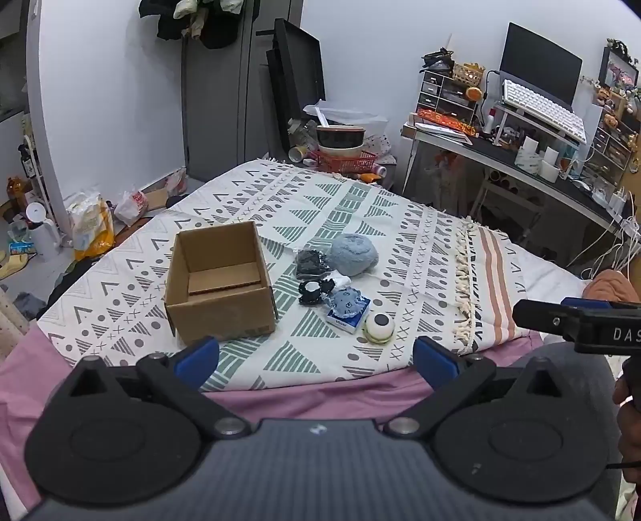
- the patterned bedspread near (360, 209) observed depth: 31 inches
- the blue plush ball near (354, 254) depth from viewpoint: 21 inches
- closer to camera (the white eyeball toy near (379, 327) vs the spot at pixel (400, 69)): The white eyeball toy near (379, 327)
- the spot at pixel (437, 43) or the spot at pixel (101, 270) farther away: The spot at pixel (437, 43)
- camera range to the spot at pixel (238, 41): 47 inches
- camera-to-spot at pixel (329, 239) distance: 26 inches
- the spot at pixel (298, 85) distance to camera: 37 inches
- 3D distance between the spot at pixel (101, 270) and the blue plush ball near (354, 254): 21 inches
